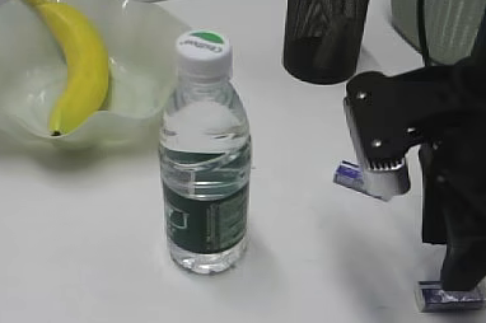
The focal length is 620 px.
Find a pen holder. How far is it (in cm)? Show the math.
Location: (326, 17)
Opposite edges: (286, 14), (364, 18)
Size in pixels = sqrt((364 - 286)^2 + (18 - 14)^2) = 78 px
Real size ≈ 7.4 cm
Distance from the camera = focal length * real size / size in pixels = 620 * 7.4 / 78 = 58.8 cm
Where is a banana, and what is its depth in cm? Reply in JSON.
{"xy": [83, 96], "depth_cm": 53.2}
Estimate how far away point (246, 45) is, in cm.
66.9
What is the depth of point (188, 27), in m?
0.581
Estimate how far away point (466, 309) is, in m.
0.444
